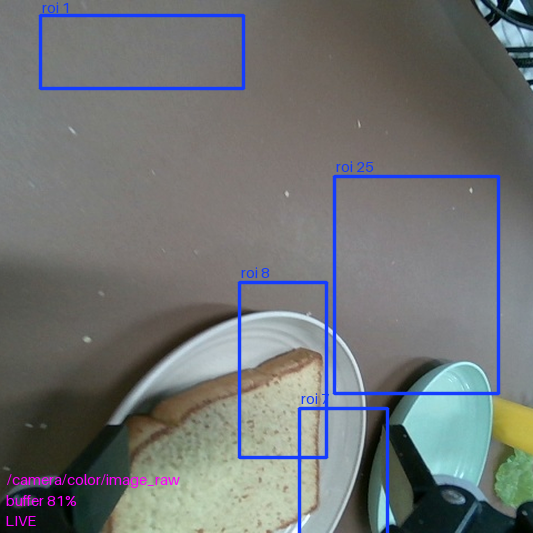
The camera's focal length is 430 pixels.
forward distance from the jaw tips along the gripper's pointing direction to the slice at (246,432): 0.07 metres
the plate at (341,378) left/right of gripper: right
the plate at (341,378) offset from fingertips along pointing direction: 0.13 metres
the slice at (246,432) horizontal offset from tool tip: 0.01 metres to the left
